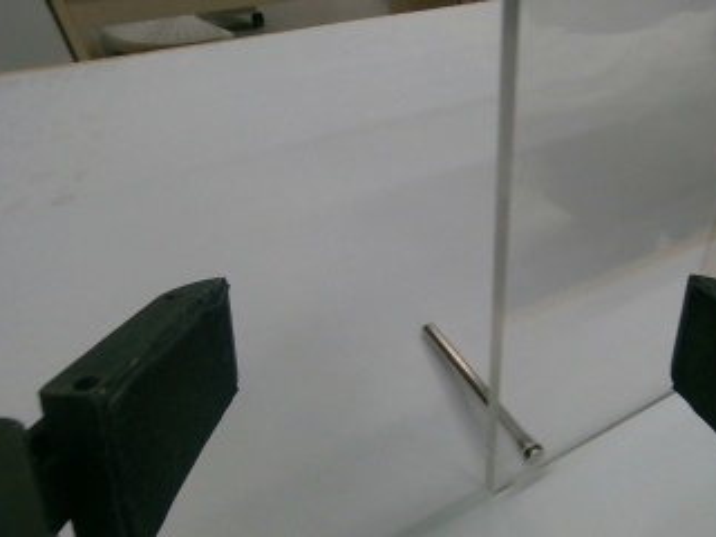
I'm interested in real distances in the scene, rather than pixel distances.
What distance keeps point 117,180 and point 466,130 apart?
21.5 cm

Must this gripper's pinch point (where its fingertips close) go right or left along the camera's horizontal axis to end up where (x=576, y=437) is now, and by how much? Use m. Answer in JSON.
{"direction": "right", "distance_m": 0.059}

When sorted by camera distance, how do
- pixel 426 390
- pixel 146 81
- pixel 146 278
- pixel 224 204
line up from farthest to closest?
pixel 146 81
pixel 224 204
pixel 146 278
pixel 426 390

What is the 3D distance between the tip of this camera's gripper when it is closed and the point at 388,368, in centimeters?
8.8

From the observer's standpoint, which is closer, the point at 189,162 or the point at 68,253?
the point at 68,253

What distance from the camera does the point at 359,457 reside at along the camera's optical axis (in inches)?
6.65

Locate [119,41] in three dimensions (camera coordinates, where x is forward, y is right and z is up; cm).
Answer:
(167.8, -78.6, 75.5)

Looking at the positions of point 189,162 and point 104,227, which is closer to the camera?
point 104,227

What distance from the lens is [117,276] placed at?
23.7cm

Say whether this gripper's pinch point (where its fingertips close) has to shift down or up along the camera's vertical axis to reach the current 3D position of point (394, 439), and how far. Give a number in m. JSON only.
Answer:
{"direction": "down", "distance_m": 0.054}

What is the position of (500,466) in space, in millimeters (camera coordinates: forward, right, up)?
(160, 48, -67)

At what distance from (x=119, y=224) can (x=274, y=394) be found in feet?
0.450

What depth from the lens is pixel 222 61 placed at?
400mm

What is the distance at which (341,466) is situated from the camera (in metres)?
0.167

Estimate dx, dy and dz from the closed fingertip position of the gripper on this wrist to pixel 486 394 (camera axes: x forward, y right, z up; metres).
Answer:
(0.068, 0.029, -0.040)

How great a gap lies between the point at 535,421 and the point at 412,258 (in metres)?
0.099

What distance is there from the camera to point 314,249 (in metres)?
0.244

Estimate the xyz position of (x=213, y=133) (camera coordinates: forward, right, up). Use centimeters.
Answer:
(32.4, -9.3, 8.8)

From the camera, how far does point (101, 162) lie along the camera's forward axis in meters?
0.304

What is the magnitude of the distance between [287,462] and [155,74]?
331mm

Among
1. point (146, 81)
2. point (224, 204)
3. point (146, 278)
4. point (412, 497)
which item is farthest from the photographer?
point (146, 81)

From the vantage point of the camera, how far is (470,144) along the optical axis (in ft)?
1.002

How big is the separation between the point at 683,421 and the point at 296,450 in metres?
0.142

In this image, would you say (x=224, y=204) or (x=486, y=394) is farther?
(x=224, y=204)

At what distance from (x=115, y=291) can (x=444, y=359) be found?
5.94 inches

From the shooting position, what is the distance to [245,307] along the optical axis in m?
0.221

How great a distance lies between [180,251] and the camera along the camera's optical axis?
0.811 ft
